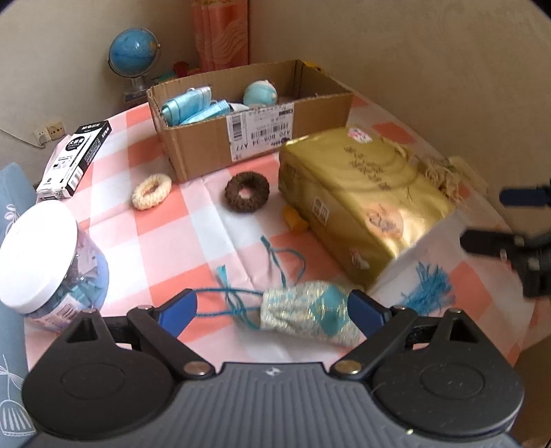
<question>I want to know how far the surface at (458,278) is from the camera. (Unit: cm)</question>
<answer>About 19.5 cm.</answer>
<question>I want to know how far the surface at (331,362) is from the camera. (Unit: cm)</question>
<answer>About 15.9 cm.</answer>
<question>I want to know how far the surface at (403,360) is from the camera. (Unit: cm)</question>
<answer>About 5.6 cm.</answer>
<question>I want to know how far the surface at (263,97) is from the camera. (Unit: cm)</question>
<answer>About 30.0 cm.</answer>
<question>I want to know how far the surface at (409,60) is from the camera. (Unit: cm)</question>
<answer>About 29.3 cm.</answer>
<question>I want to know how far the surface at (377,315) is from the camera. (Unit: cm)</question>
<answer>About 9.6 cm.</answer>
